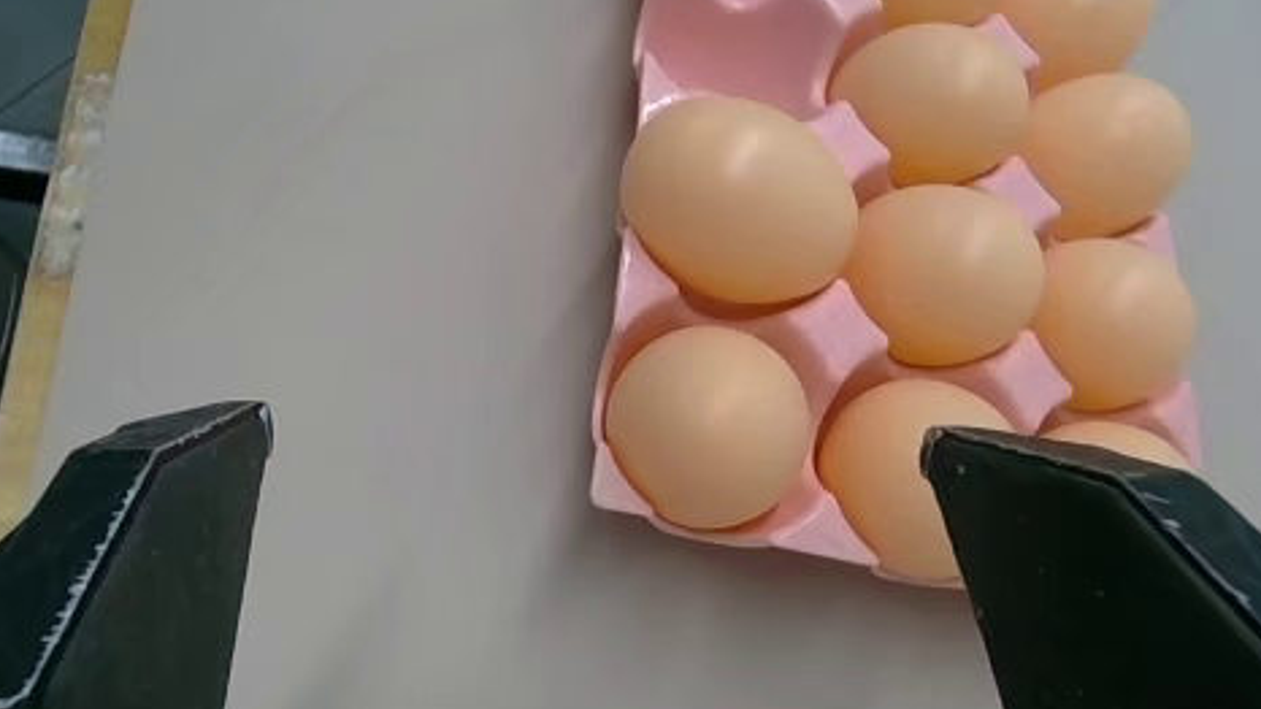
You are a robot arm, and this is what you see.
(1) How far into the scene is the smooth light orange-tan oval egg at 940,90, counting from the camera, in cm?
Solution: The depth is 23.6 centimetres.
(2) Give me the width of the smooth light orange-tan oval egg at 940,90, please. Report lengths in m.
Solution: I'd put it at 0.035 metres.
